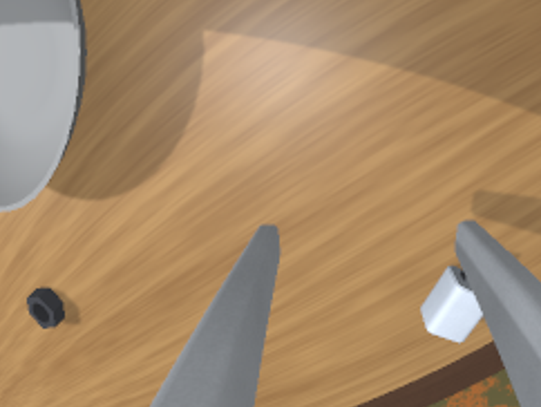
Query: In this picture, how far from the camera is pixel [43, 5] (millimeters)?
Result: 175 mm.
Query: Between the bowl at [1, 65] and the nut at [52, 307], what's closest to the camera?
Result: The bowl.
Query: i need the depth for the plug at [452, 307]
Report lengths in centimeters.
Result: 16.9 cm.
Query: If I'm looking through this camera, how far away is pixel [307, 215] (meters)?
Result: 0.192 m.
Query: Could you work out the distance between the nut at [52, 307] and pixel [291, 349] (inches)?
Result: 6.6 in.
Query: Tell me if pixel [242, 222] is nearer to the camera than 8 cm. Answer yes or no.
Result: No.
